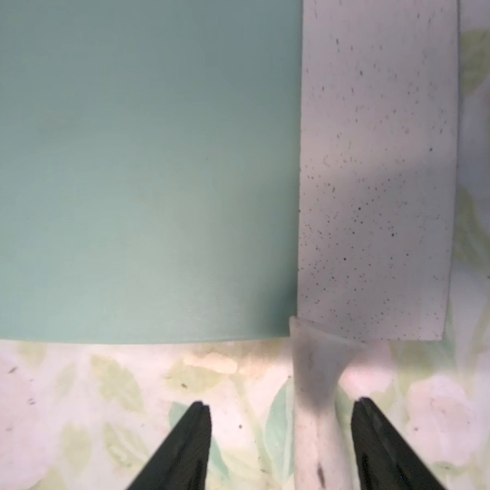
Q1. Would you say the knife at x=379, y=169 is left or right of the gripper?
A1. That's right.

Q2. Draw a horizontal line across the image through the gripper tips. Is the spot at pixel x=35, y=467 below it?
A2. Yes.

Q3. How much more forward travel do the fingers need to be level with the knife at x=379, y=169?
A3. The knife at x=379, y=169: 2.5 in.

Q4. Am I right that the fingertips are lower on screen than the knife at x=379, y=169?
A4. Yes.

